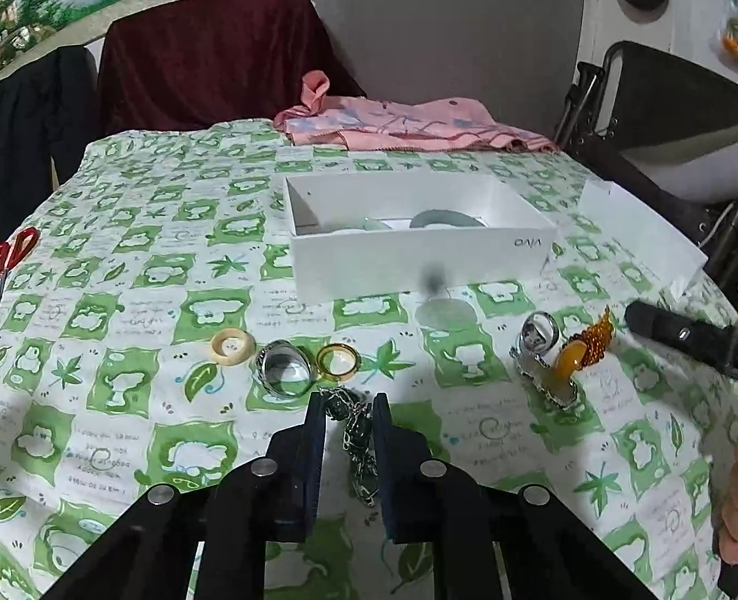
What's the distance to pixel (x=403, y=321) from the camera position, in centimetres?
About 19.4 cm.
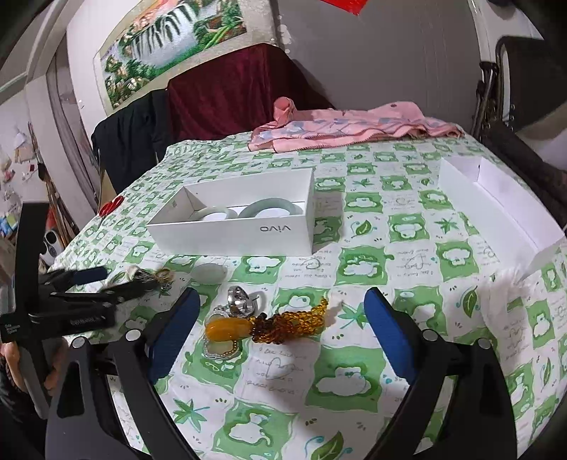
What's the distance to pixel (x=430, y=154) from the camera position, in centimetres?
About 31.6 cm.
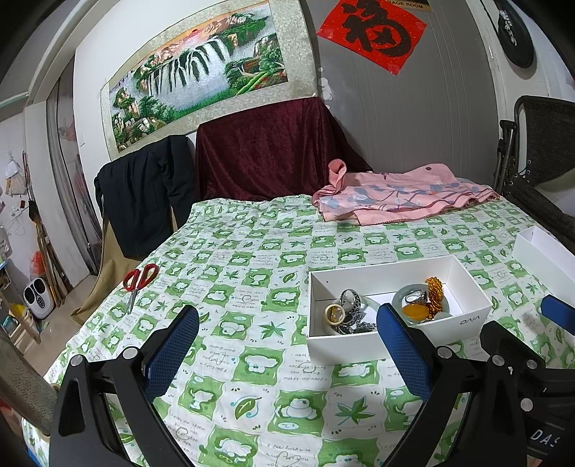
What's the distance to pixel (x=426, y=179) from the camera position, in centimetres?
About 60.8 cm.
